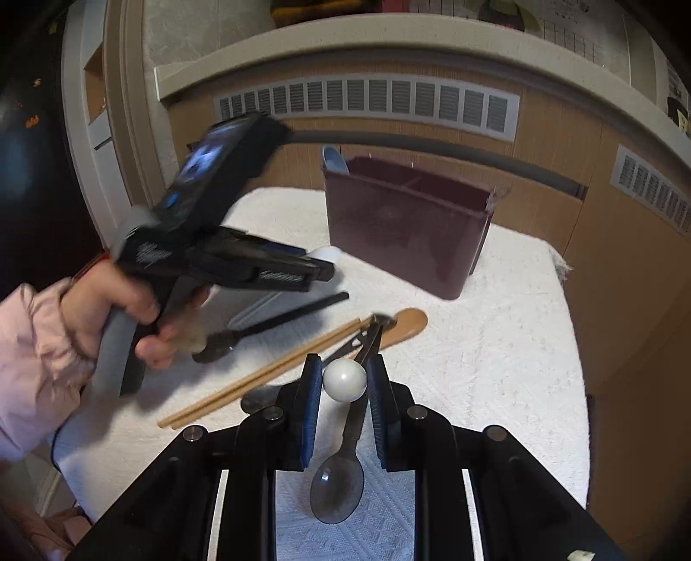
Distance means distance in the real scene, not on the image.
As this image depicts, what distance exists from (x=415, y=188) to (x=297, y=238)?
0.558ft

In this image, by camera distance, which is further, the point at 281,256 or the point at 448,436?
the point at 281,256

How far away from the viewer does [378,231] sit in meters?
0.271

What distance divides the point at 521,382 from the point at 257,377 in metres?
0.228

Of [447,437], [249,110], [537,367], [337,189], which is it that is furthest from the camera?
[249,110]

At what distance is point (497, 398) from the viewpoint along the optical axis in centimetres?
18.0

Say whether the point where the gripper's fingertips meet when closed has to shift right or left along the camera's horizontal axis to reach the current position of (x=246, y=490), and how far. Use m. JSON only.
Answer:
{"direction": "left", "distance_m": 0.023}

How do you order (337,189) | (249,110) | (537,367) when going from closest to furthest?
(537,367) → (337,189) → (249,110)

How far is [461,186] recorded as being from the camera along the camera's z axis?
250 millimetres

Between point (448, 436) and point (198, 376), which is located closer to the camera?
point (448, 436)

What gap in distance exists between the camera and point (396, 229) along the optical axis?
255mm

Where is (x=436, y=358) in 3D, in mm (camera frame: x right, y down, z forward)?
(79, 56, 214)

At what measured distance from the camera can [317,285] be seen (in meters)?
0.285

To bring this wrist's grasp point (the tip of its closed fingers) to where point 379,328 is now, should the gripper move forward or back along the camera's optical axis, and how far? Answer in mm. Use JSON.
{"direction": "forward", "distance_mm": 102}

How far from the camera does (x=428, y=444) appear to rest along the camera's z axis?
61 millimetres

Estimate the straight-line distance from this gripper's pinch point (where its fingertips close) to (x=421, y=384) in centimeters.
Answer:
9.8

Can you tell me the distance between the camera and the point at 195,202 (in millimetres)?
112

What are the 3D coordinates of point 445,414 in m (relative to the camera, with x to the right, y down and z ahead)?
(0.076, 0.091, 0.176)

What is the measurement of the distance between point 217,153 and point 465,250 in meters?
0.207

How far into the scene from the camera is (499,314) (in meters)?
0.246

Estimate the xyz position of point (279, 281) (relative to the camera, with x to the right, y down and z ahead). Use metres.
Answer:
(-0.037, -0.007, 0.149)

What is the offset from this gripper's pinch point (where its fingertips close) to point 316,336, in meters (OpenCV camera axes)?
(-0.026, 0.003, 0.106)

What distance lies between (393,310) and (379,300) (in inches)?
0.74

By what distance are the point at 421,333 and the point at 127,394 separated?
0.249 m

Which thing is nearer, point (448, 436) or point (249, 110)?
point (448, 436)

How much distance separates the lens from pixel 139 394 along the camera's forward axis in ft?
0.594

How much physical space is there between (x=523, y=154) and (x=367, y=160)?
0.819ft
